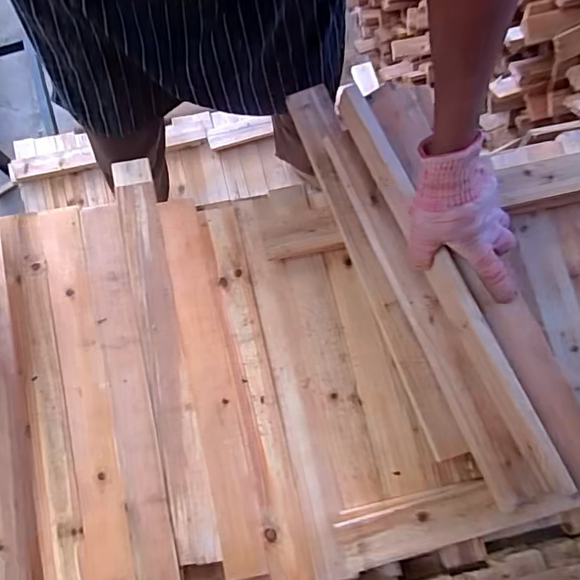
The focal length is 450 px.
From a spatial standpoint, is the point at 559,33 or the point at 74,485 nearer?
the point at 74,485

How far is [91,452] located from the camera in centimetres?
52.3

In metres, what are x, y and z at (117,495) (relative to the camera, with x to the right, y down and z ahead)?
(-0.209, 0.249, 0.512)

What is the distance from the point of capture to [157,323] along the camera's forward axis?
57.3 cm

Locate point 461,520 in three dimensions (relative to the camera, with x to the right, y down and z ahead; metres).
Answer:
(0.196, 0.268, 0.518)

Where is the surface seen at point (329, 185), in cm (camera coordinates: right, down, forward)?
(4.8, -13.0, 59.4)

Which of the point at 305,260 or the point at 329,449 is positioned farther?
the point at 305,260

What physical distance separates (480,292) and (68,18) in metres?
0.563

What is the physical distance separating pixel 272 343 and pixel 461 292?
23.3 cm

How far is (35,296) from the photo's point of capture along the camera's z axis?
0.561 m

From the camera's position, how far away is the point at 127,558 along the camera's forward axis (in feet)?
1.622

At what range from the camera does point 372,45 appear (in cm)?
167.5

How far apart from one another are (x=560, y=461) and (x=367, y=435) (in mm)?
201

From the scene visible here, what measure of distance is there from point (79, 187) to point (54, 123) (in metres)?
0.751

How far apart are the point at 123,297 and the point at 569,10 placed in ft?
3.639

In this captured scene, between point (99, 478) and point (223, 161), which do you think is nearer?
point (99, 478)

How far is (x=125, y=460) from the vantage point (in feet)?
1.724

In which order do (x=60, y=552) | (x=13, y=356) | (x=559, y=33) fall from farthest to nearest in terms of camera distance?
(x=559, y=33)
(x=13, y=356)
(x=60, y=552)

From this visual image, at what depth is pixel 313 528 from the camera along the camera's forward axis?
531 millimetres

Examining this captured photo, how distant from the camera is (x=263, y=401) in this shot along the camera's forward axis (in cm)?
56.3

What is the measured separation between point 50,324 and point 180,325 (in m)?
0.165

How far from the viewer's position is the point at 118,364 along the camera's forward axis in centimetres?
55.4

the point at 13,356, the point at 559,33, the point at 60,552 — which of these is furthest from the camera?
the point at 559,33
